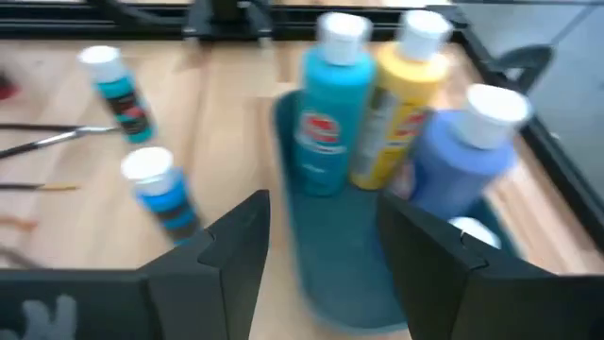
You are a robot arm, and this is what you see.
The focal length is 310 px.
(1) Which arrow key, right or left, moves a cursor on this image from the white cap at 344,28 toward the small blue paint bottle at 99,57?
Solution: left
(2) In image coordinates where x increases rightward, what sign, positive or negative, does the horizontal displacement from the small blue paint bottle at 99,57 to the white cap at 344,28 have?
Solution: positive
